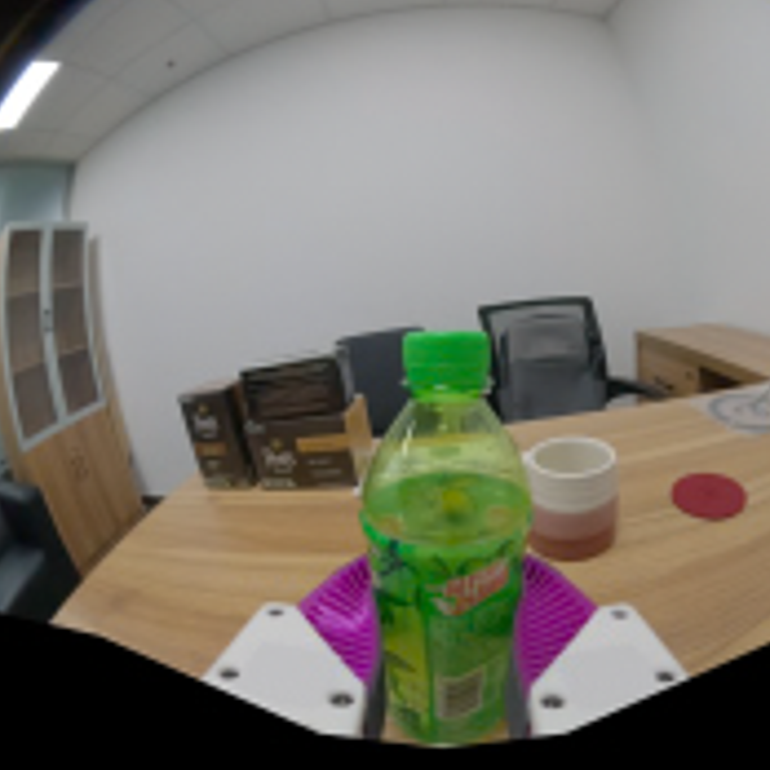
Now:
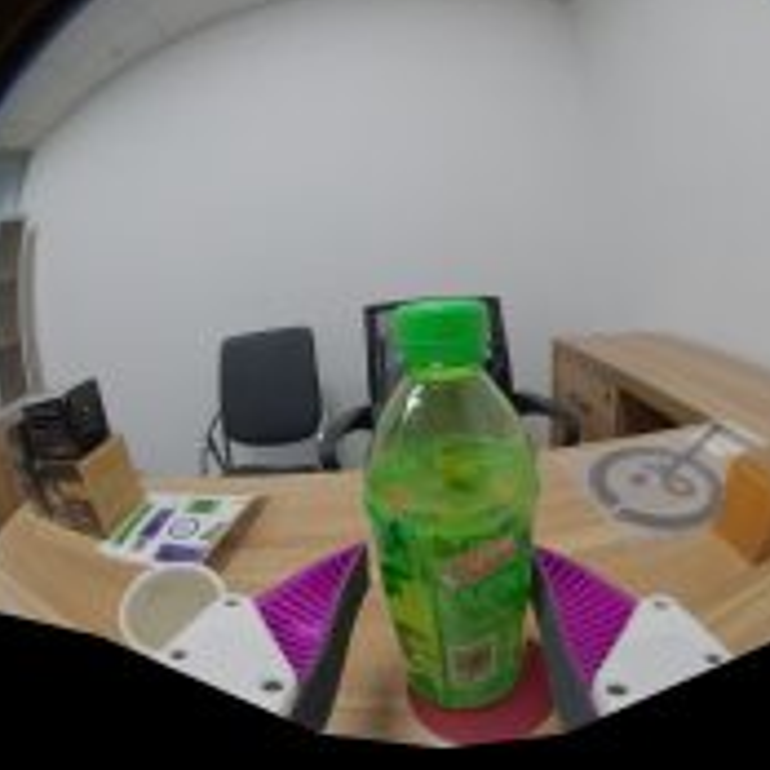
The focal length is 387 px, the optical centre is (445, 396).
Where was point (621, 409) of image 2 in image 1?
[701, 383]
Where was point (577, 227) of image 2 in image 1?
[643, 233]
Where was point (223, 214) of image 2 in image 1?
[322, 225]
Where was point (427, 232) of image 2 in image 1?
[516, 240]
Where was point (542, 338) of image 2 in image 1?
[626, 332]
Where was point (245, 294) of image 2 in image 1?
[350, 298]
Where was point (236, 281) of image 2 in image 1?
[340, 286]
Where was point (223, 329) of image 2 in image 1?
[328, 332]
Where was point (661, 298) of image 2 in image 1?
[720, 293]
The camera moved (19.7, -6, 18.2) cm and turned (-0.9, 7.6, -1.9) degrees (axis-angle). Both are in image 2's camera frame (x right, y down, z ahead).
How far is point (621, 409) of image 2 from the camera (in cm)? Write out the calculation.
Match in image 1: (701, 383)
Lens distortion: too large to triangulate
Estimated depth ≈ 84.2 cm
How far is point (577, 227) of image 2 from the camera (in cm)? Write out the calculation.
Match in image 1: (643, 233)
Lens distortion: too large to triangulate
Estimated depth ≈ 148.4 cm
